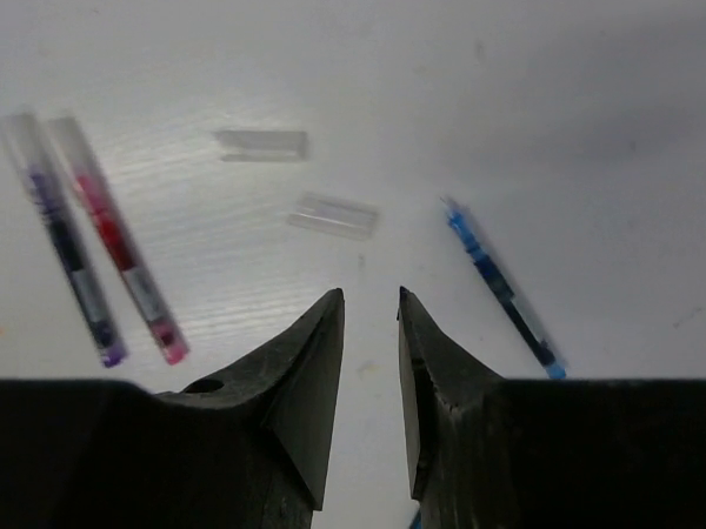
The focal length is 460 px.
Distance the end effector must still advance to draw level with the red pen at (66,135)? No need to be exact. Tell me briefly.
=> 4 inches ahead.
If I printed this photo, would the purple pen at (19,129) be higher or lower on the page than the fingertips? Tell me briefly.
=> In the photo, the purple pen at (19,129) appears higher than the fingertips.
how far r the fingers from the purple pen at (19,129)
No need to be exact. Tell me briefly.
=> Roughly 8 inches.
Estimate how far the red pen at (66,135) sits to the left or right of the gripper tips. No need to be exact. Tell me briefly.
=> 6 inches left, roughly.
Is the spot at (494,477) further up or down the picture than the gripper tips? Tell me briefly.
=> In the picture, the spot at (494,477) appears further down.
